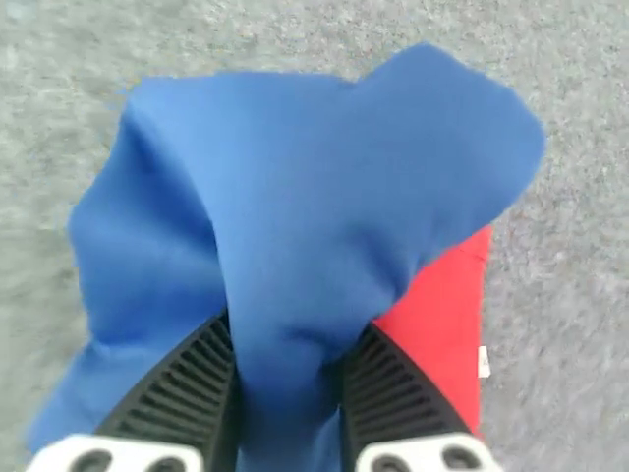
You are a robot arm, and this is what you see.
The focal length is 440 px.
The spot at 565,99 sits 28.3 cm from the camera.
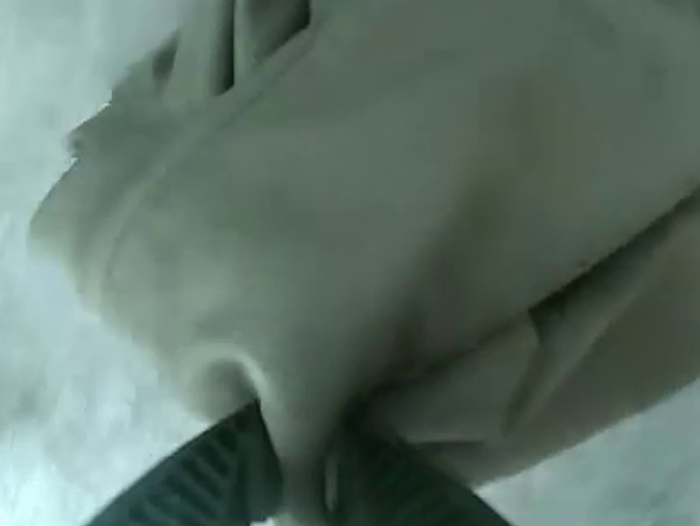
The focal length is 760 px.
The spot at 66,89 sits 22.5 cm from the camera.
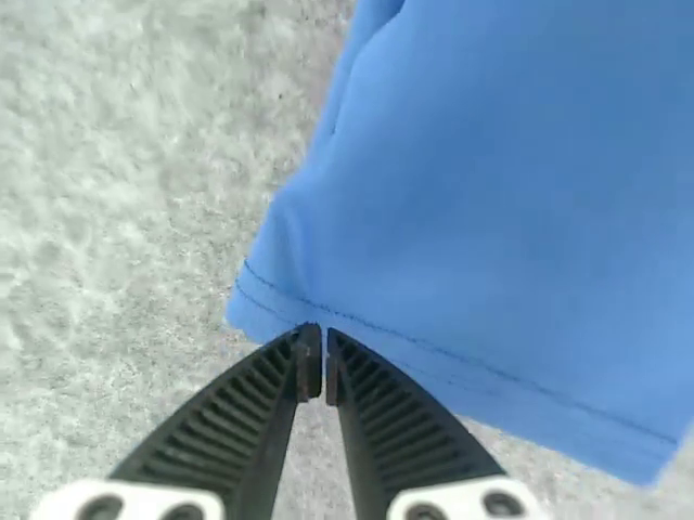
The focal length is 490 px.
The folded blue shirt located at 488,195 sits 14.0 cm from the camera.
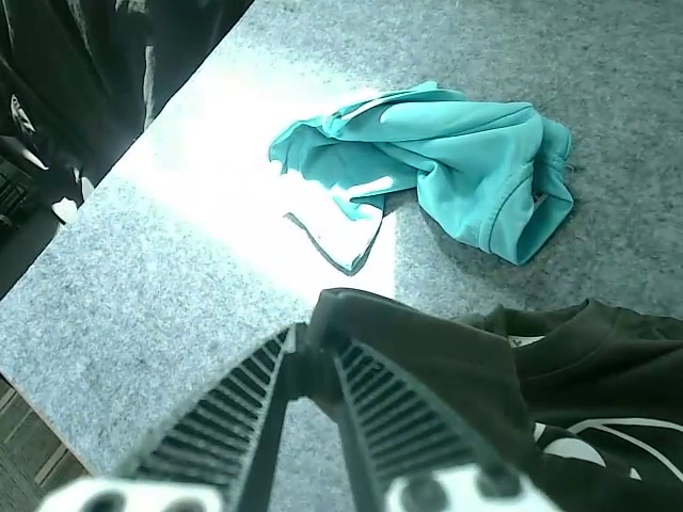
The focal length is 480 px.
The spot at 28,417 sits 121.2 cm from the camera.
